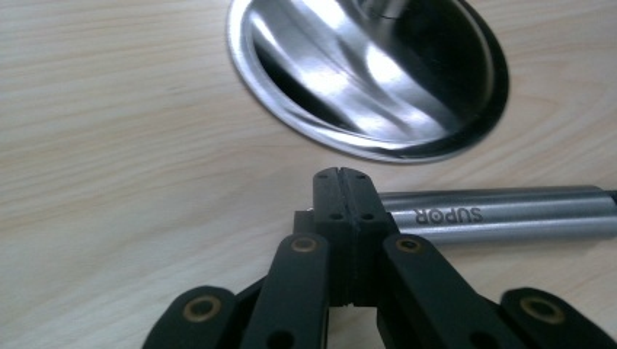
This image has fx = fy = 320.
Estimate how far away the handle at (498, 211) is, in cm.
12.4
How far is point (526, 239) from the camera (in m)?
0.12
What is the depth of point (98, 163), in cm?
11.5
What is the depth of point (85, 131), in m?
0.12
